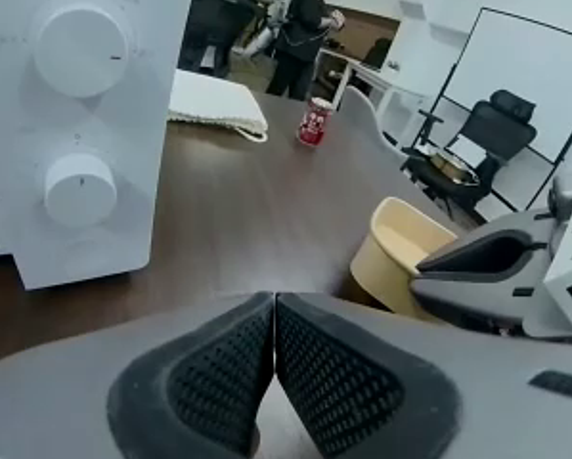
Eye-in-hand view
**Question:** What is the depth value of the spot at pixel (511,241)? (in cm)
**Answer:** Roughly 17.5 centimetres.

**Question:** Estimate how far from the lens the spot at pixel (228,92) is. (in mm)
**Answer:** Roughly 586 millimetres.

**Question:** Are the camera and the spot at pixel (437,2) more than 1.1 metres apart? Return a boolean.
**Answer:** True

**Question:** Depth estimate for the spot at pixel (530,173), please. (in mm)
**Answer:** Roughly 1780 millimetres.

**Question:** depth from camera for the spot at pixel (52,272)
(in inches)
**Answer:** Roughly 6.7 inches.

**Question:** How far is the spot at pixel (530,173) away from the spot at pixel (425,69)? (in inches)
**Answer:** Roughly 59.5 inches.

